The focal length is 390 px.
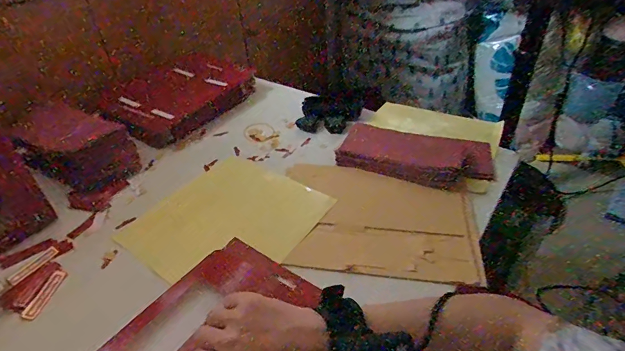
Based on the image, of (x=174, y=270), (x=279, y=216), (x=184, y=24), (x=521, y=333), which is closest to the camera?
(x=521, y=333)

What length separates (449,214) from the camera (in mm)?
518

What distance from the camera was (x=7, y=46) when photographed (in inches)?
21.68

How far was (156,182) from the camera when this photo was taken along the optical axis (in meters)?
0.596

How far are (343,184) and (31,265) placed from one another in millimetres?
412

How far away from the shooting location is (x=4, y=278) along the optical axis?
0.443 m

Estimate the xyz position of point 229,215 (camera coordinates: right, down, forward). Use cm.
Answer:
(-11.5, 5.6, 53.7)

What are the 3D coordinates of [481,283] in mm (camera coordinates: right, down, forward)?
(187, 119, 426)

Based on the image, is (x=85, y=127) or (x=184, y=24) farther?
(x=184, y=24)

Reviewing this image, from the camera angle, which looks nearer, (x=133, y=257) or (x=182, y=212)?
(x=133, y=257)

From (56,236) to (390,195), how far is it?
0.456m

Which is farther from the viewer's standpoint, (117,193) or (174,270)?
(117,193)

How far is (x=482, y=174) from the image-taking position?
1.850 feet

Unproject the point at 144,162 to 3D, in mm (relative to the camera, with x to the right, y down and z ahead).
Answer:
(-272, -21, 624)

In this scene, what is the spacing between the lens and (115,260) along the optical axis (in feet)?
1.578

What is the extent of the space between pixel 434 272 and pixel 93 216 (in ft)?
1.519

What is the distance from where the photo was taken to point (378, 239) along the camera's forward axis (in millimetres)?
485

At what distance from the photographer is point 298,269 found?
0.458 m

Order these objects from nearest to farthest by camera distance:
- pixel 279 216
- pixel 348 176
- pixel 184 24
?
pixel 279 216 < pixel 348 176 < pixel 184 24

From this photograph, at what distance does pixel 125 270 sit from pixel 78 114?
0.285m

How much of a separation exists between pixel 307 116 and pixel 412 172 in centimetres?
22.2

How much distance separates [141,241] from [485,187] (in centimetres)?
48.2

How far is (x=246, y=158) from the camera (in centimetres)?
63.6
